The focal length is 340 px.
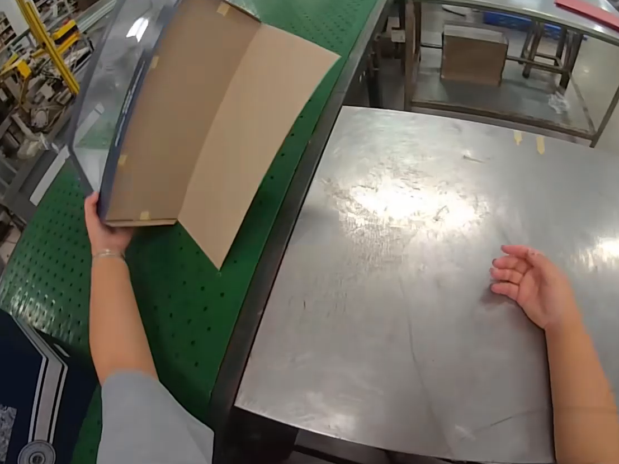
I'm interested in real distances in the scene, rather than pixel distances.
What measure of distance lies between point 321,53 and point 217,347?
0.469 m

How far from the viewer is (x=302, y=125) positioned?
0.709m

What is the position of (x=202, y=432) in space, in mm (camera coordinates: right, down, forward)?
(-147, 263, 382)

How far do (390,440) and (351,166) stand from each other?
0.467m

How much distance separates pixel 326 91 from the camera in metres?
0.770

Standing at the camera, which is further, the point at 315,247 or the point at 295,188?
the point at 295,188

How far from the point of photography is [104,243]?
0.517m

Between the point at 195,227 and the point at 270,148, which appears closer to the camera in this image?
the point at 270,148

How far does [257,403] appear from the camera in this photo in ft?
1.421

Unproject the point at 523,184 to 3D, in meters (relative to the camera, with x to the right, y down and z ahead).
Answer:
(0.397, -0.090, 0.544)

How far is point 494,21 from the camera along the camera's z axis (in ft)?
6.689

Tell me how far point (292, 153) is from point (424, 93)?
5.692ft

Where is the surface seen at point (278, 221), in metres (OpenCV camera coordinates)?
(-0.053, -0.018, 0.585)

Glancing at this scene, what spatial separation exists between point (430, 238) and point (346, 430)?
319 millimetres

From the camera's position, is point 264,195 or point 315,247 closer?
point 315,247

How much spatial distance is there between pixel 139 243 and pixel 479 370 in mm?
614

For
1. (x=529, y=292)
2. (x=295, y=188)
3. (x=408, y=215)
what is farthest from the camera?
(x=295, y=188)

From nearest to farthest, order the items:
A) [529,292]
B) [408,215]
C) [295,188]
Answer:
[529,292], [408,215], [295,188]

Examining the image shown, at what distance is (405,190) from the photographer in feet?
1.900

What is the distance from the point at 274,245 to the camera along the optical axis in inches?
22.18

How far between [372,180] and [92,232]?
1.664 ft

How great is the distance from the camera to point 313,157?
658mm

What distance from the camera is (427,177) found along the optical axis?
589mm
